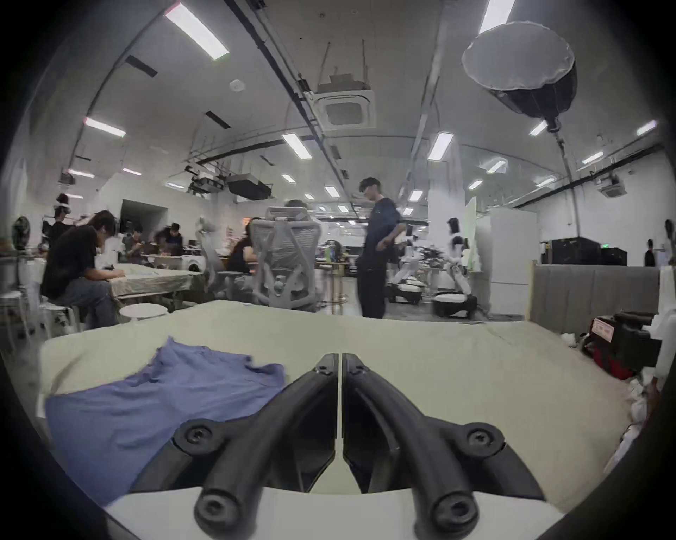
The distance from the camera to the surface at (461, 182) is 5.13 m.
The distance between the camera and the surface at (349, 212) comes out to 7.74 m.
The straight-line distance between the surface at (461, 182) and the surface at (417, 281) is 3.84 m.
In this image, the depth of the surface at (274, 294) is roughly 1.23 m.
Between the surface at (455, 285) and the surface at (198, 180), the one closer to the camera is the surface at (455, 285).
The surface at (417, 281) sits 4.08 m from the camera.
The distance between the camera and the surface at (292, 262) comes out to 1.31 m.
